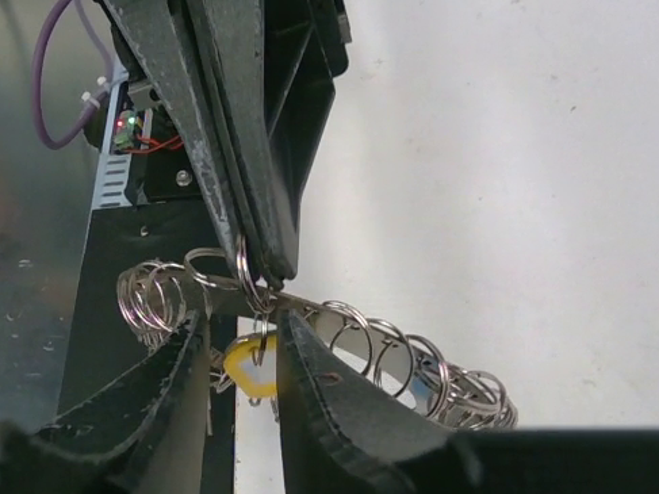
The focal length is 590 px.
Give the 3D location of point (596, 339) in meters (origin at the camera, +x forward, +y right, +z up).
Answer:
(0.411, 0.173, -0.061)

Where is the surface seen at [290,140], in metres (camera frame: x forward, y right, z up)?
(0.180, -0.013, 0.033)

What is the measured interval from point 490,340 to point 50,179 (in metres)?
0.382

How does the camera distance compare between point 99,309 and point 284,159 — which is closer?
point 284,159

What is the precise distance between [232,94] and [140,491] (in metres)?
0.109

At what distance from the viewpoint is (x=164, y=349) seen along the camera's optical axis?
10.8 centimetres

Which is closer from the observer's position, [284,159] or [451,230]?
[284,159]

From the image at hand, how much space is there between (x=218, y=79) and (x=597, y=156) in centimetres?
41.4

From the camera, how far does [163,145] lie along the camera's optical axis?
489mm

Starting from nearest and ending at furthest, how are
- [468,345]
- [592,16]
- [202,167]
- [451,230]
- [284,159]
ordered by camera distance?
[202,167] < [284,159] < [468,345] < [451,230] < [592,16]

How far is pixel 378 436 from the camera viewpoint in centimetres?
7.4

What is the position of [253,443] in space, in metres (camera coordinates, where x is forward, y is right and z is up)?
(0.377, -0.050, -0.128)

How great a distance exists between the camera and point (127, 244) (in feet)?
1.483

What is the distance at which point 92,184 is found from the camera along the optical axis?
0.484m

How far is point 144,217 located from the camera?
46.4 cm

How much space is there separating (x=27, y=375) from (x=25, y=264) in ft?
0.314

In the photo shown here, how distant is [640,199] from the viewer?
464mm

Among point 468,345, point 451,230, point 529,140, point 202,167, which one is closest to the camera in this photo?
point 202,167

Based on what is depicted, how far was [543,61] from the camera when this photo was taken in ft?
1.754

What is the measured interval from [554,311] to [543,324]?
1.2 cm

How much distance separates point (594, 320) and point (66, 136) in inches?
17.81

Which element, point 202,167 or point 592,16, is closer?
point 202,167

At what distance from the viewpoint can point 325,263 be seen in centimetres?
44.1
